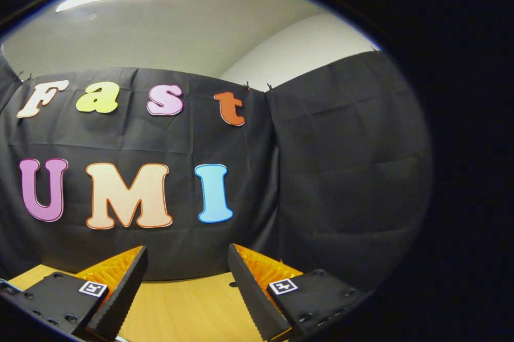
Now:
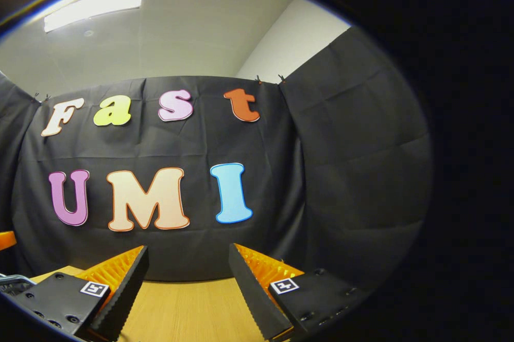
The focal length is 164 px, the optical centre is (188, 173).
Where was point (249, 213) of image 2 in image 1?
[229, 213]
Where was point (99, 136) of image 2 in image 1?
[80, 123]
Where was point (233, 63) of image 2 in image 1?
[220, 65]
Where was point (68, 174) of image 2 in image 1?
[42, 162]
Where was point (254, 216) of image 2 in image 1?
[234, 217]
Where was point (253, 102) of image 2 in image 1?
[240, 106]
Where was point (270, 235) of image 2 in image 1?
[246, 235]
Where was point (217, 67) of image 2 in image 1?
[202, 67]
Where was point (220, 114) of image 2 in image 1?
[209, 114]
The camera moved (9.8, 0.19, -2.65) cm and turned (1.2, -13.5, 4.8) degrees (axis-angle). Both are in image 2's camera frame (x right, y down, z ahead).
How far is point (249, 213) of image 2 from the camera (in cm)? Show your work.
Match in image 1: (229, 213)
Lens distortion: too large to triangulate
Depth by eye: about 68.7 cm
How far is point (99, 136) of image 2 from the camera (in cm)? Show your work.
Match in image 1: (80, 123)
Lens distortion: too large to triangulate
Depth by eye: about 72.6 cm
